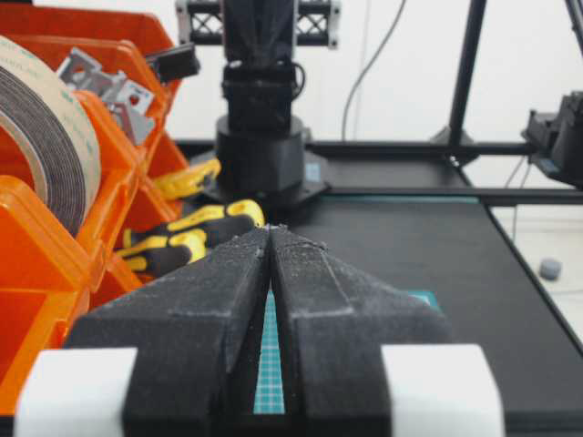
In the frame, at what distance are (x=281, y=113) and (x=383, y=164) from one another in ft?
0.895

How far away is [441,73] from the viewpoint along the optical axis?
2209mm

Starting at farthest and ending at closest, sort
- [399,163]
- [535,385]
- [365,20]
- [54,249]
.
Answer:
[365,20], [399,163], [535,385], [54,249]

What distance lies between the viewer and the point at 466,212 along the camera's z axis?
2.633 feet

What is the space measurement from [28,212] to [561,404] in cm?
47.8

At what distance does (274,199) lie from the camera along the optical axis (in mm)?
768

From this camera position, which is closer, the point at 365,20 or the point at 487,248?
the point at 487,248

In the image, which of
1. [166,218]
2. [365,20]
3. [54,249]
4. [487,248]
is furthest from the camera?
[365,20]

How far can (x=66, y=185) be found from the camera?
0.233 m

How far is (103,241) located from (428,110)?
7.107 ft

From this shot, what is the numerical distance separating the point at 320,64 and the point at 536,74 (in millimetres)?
876

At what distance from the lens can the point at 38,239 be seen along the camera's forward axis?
0.201m

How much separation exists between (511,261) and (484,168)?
158.1 cm

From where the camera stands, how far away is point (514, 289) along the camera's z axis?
646 mm

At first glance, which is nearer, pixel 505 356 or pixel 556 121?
pixel 505 356

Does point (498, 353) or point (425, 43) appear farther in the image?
point (425, 43)

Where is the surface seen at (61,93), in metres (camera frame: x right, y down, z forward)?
(-0.090, -0.050, 0.237)

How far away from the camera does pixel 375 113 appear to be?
221.8cm

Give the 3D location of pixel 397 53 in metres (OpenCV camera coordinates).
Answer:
(0.428, -0.593, 2.123)

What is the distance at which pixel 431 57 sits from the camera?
2168 millimetres

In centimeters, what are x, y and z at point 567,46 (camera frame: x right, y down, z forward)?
(111.6, -65.4, 223.8)

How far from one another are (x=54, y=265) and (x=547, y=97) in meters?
2.468

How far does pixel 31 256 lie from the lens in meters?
0.203
